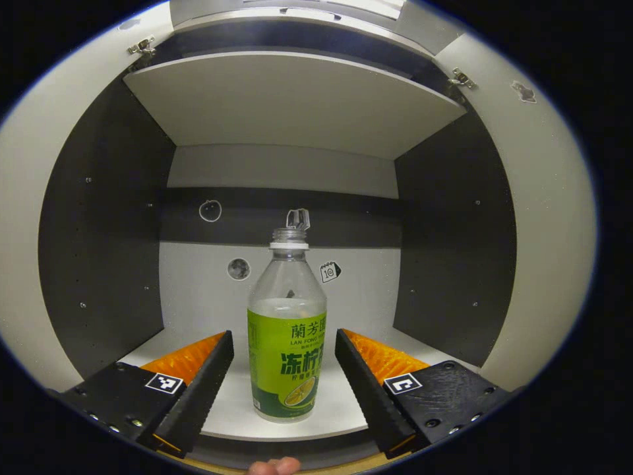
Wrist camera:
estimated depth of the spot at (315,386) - 0.136 m
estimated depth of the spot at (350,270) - 0.390 m
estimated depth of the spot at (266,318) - 0.125 m
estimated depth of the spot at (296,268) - 0.149 m
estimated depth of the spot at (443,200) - 0.296 m
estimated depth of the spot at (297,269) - 0.148 m
